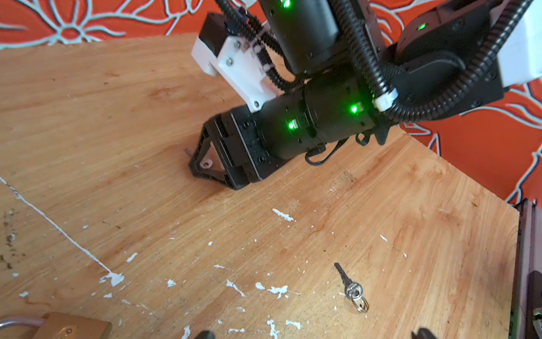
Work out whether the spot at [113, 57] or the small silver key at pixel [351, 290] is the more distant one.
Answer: spot at [113, 57]
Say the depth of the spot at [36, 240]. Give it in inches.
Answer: 10.6
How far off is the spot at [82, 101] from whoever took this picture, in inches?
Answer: 15.8
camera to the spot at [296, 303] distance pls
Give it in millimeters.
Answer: 270
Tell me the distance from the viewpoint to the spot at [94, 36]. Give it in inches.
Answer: 20.7
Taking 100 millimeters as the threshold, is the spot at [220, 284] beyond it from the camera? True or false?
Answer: True.
